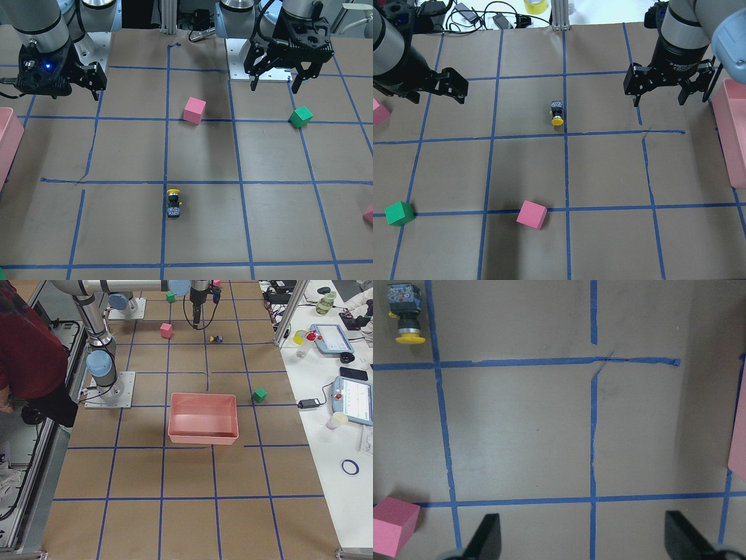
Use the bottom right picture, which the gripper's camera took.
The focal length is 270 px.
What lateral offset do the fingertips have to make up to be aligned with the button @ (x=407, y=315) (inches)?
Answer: Left by 9.0 in
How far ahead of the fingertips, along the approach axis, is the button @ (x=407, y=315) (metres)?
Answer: Approx. 0.234 m
